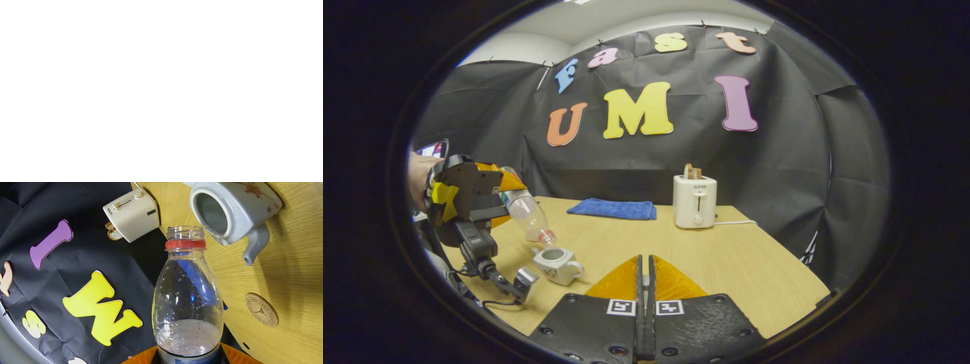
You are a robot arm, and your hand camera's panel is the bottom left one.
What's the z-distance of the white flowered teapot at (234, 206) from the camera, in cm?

It's 7.7 centimeters away.

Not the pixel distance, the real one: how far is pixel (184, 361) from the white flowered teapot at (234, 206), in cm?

Around 13.1 centimeters.

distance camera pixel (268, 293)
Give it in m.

Close to 0.186 meters.

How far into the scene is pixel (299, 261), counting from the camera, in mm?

100 millimeters.

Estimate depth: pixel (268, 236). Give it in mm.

Its depth is about 94 millimeters.

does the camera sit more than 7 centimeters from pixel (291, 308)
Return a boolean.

true

